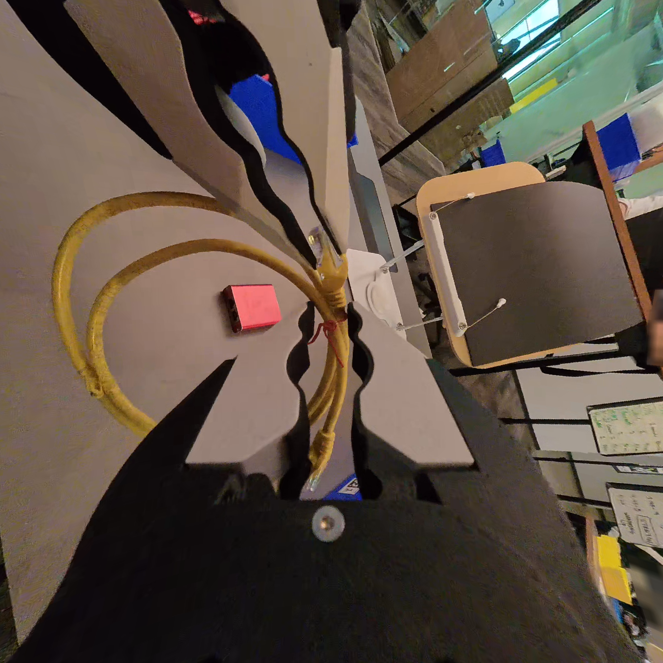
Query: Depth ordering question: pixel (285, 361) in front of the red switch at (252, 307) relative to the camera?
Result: Yes
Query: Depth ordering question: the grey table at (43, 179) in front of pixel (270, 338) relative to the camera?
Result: No
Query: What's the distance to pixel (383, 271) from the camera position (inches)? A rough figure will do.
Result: 25 inches
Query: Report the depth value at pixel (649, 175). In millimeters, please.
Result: 2941 millimeters
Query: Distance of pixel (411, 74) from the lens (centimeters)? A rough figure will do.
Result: 286 centimeters
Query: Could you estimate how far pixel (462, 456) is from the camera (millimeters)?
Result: 65 millimeters
